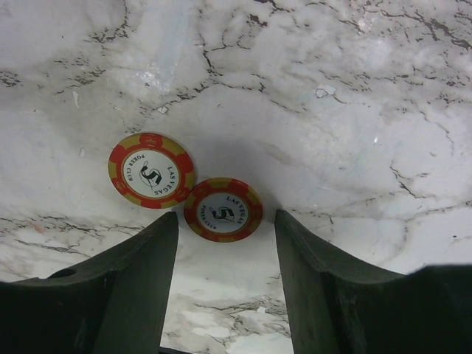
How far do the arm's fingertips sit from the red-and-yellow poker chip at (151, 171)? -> About 1.7 inches.
